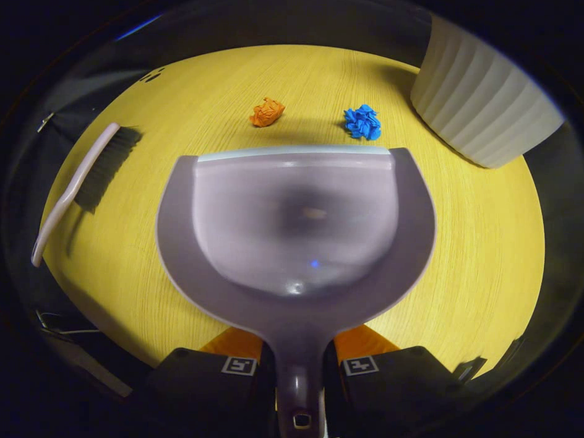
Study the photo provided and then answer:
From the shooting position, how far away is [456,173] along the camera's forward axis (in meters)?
0.17

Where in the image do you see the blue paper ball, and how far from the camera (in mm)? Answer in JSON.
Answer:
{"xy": [362, 123], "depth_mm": 171}

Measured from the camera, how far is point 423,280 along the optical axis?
0.459 ft

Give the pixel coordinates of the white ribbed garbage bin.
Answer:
(482,114)

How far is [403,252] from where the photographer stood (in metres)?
0.13

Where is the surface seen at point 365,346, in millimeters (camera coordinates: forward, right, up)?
(78, 38, -76)

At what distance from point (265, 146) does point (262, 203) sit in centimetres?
7.6

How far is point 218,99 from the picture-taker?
0.738 ft

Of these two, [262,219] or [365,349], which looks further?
[262,219]

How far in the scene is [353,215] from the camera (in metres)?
0.15

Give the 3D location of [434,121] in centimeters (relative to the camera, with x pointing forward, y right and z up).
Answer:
(17.0, 17.6, 14.0)

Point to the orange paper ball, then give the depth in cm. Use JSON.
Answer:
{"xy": [267, 112], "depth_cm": 18.1}

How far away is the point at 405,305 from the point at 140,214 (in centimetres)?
28.7

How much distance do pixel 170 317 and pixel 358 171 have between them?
233 mm

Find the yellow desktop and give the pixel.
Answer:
[470, 255]

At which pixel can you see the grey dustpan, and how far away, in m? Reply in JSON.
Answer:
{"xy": [297, 224], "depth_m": 0.157}

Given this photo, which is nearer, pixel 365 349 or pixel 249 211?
pixel 365 349

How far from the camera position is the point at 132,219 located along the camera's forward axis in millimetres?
174

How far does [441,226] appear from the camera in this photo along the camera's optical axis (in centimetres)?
15.4

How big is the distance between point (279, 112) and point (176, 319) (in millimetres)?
262

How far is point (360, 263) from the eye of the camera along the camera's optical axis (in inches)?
5.68
